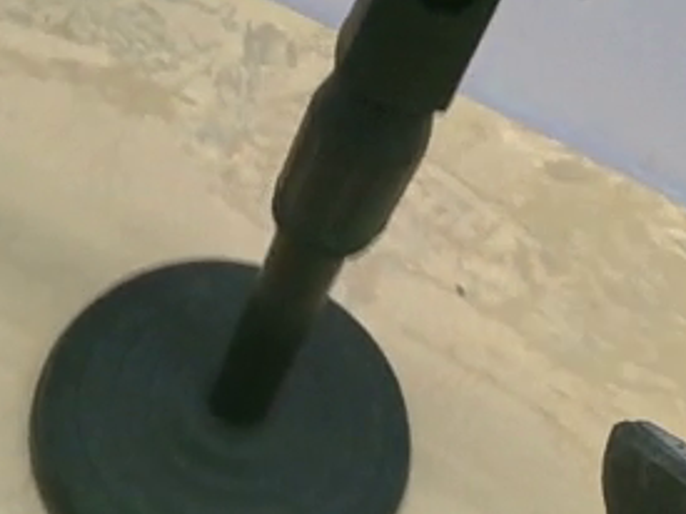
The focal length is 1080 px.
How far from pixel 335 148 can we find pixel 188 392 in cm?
12.4

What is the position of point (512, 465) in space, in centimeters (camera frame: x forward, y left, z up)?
(34.1, -5.4, -6.6)

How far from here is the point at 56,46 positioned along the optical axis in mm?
386

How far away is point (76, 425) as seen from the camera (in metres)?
0.29

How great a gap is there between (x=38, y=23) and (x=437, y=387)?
195 millimetres

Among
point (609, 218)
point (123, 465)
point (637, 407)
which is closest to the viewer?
point (123, 465)

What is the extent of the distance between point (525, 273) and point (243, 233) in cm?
10.4

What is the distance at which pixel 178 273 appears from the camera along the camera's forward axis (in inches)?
12.94

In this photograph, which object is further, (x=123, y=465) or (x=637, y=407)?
(x=637, y=407)

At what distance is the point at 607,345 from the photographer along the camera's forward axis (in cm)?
38.0

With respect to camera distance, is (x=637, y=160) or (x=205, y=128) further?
(x=637, y=160)

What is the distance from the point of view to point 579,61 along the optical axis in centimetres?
40.7

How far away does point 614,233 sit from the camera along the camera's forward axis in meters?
0.41

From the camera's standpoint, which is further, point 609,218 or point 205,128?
point 609,218

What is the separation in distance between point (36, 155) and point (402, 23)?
0.21 metres

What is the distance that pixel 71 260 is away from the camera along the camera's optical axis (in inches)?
13.29

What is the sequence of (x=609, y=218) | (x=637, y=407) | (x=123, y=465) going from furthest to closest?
(x=609, y=218) > (x=637, y=407) > (x=123, y=465)

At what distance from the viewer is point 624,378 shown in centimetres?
37.4

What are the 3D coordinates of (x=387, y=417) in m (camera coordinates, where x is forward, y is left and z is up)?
(0.322, -0.013, -0.048)

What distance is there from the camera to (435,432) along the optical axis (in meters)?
0.34

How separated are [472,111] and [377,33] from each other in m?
0.26

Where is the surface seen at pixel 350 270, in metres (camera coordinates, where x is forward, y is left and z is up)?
(0.367, -0.002, -0.005)

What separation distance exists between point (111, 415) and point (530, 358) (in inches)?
5.78
